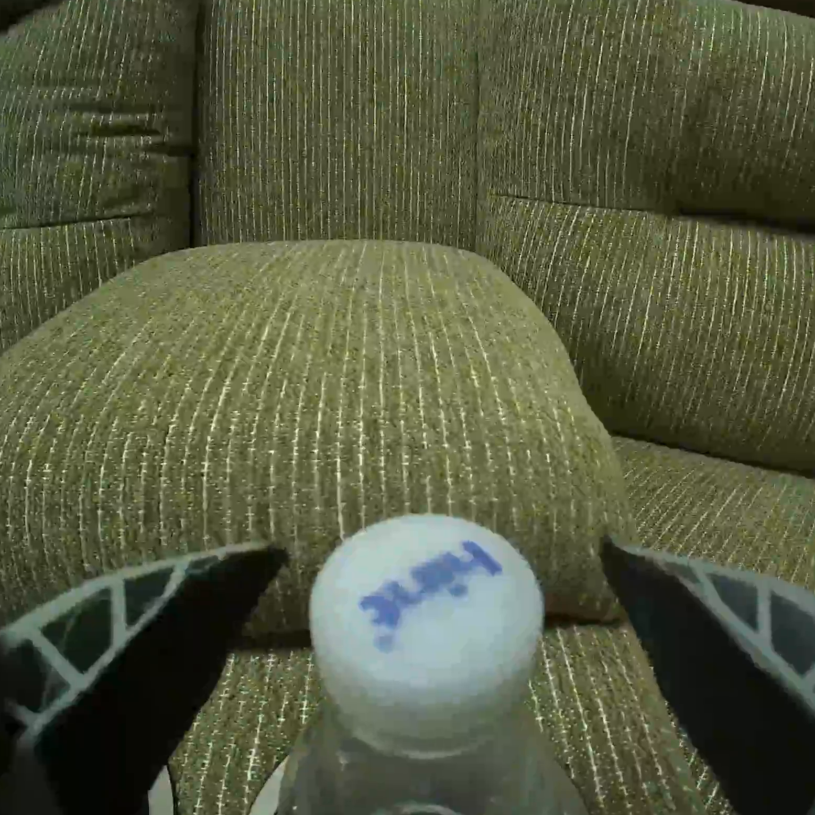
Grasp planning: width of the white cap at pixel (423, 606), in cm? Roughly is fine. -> 3
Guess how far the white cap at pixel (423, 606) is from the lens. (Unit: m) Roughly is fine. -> 0.07
